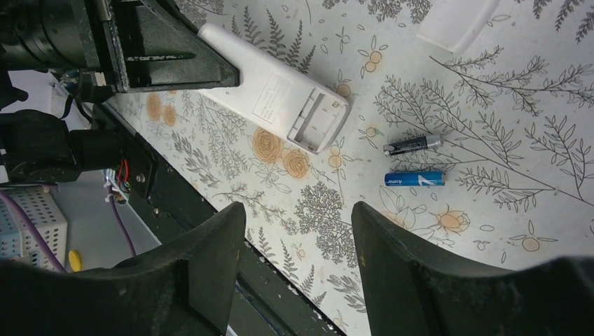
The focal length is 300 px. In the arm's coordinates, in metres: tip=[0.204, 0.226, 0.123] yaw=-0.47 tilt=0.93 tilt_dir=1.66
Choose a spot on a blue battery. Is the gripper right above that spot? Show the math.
Blue battery: pixel (424, 178)
Spot straight below the gripper: (381, 179)
Gap right in the picture ≈ 0.033 m
Gap up in the picture ≈ 0.004 m
Picture right, in the arm's axes = (cos(yaw), sin(yaw)) = (cos(-0.47), sin(-0.47)) = (0.892, -0.453)
Picture up, in the arm's axes = (-sin(yaw), cos(yaw)) = (0.453, 0.892)
Move = gap right * picture right + gap up * picture up = 0.033 * (0.892, -0.453) + 0.004 * (0.453, 0.892) = (0.031, -0.011) m
New position = tip + move = (0.204, 0.226) + (0.031, -0.011) = (0.235, 0.215) m
Distance to move = sqrt(0.031^2 + (-0.011)^2) = 0.033 m
Lined up (within 0.02 m)? 0.033 >= 0.02, so no
